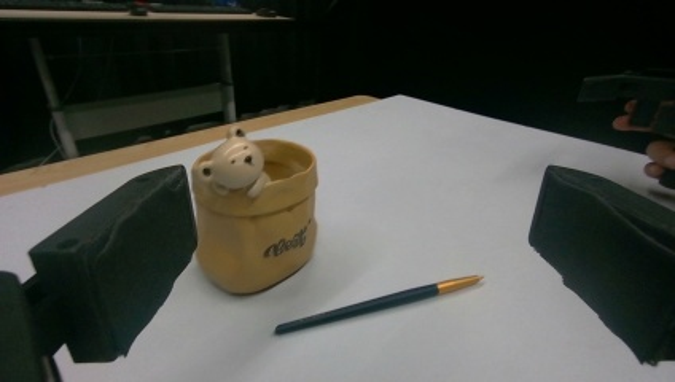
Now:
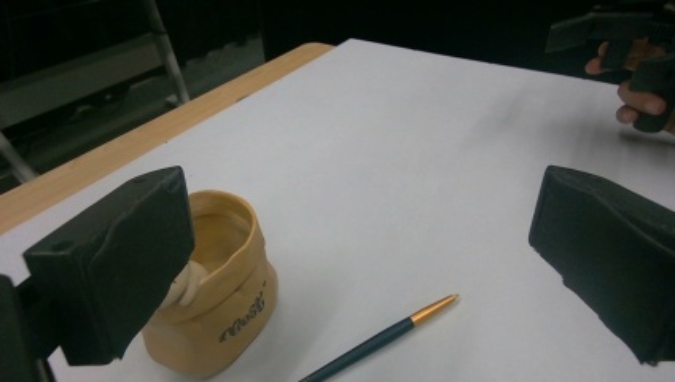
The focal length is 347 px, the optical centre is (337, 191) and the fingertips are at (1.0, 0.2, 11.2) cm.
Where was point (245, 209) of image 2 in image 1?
[307, 154]
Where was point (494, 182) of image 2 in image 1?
[522, 207]
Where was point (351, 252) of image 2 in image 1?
[384, 234]
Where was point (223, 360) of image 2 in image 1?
[260, 282]
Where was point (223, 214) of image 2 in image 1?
[284, 162]
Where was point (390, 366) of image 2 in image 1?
[412, 319]
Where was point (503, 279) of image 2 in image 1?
[526, 274]
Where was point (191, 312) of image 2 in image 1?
[252, 209]
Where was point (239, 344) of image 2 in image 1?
[278, 270]
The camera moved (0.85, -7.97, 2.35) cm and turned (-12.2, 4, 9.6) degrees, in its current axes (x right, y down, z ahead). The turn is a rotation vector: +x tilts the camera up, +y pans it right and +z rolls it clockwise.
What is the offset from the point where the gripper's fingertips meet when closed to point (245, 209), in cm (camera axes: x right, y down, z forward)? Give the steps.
In image 1: (307, 154)
Lens distortion: small
With the camera's turn undone = (307, 154) rotated by (12.2, -4, -9.6) degrees = (268, 84)
Disparity in y = 84 − 209 = -125 px
Pixels from centre = 84 − 191 = -107 px
Depth = (focal length × move down − pixels from centre × move ahead) / disparity = (347 × (-7.97) − (-107) × 2.35) / (-125) = (-2765.59 − (-251.45)) / (-125) = -2514.14 / (-125) = 20.1 cm
Right of the camera = (x − centre x) × depth / focal length = (245 − 337) × 20.1 / 347 = -5.3 cm
Down from the camera = (y − centre y) × depth / focal length = (209 − 191) × 20.1 / 347 = 1.0 cm
Offset = (right, down, depth) − fingertips = (-5.3, 1.0, 20.1) − (1.0, 0.2, 11.2) = (-6.3, 0.8, 8.9) cm
Would the fingertips close on that exact spot? no
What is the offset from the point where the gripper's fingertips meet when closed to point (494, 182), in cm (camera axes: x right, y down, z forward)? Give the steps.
In image 1: (522, 207)
Lens distortion: small
With the camera's turn undone = (522, 207) rotated by (12.2, -4, -9.6) degrees = (490, 105)
Disparity in y = 105 − 182 = -77 px
Pixels from centre = 105 − 191 = -86 px
Depth = (focal length × move down − pixels from centre × move ahead) / disparity = (347 × (-7.97) − (-86) × 2.35) / (-77) = (-2765.59 − (-202.1)) / (-77) = -2563.49 / (-77) = 33.3 cm
Right of the camera = (x − centre x) × depth / focal length = (494 − 337) × 33.3 / 347 = 15.1 cm
Down from the camera = (y − centre y) × depth / focal length = (182 − 191) × 33.3 / 347 = -0.9 cm
Offset = (right, down, depth) − fingertips = (15.1, -0.9, 33.3) − (1.0, 0.2, 11.2) = (14.1, -1.1, 22.1) cm
Would the fingertips close on that exact spot? no
